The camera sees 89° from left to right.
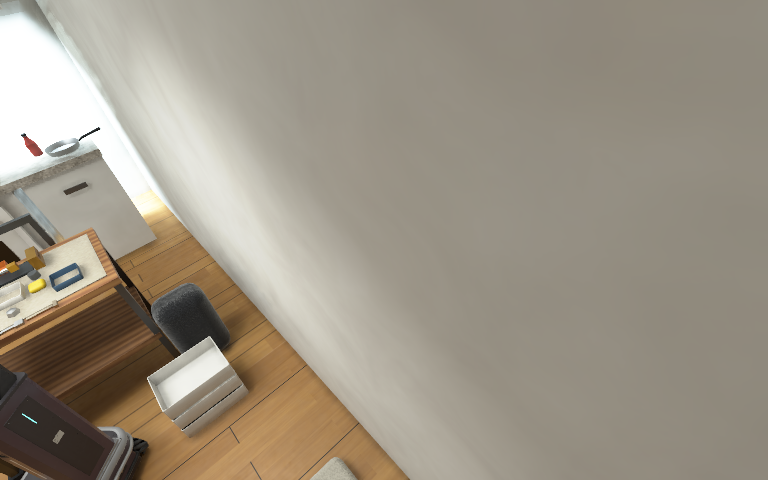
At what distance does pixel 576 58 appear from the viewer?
0.336 meters

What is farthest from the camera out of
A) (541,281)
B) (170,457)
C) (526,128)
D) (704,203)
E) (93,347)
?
(93,347)

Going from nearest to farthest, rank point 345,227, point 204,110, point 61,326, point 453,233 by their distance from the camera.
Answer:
point 453,233 → point 345,227 → point 204,110 → point 61,326

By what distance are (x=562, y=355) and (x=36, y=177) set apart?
3.690 metres

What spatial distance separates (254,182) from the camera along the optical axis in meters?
1.253

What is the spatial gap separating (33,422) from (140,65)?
1.506 m

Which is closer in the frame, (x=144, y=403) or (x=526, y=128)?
(x=526, y=128)

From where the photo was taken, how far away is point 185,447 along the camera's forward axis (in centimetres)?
217.7

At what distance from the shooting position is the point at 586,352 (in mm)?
517

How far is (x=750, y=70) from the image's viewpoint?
0.850ft

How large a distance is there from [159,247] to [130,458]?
6.648ft

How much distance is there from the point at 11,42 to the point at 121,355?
2942 millimetres

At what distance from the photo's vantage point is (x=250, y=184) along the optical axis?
51.16 inches

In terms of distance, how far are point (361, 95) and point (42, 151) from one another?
370.3cm

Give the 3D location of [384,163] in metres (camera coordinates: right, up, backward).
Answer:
(0.001, 0.125, -0.640)

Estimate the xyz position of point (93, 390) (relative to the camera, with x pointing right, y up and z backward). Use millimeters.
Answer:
(-1875, -972, -2531)

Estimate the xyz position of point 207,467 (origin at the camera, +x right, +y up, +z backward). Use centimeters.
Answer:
(-93.7, -120.8, -208.2)

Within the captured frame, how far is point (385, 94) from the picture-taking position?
1.798 feet

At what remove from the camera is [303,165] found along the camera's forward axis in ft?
2.922

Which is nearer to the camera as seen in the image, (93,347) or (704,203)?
(704,203)

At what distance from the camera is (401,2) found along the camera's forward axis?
44.4 cm

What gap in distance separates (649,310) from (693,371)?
0.257 ft

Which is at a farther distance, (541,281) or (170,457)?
(170,457)
